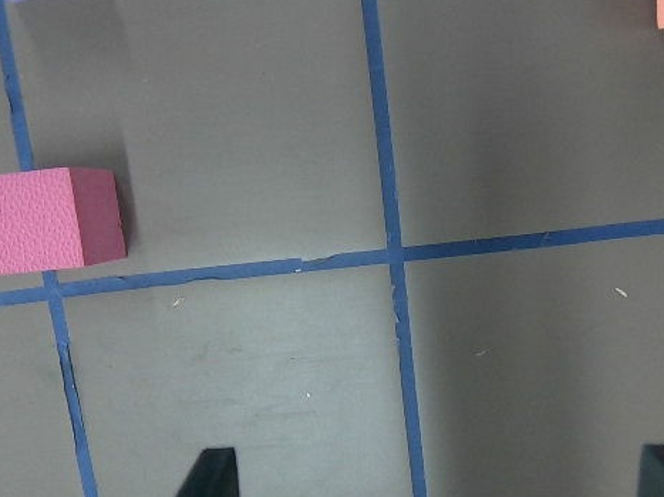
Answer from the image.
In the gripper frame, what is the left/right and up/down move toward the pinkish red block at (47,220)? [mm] 218 millimetres left / 35 millimetres up.
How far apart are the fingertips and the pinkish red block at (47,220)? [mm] Approximately 324 millimetres.
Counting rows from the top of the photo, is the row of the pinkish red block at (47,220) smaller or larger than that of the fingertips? Smaller.
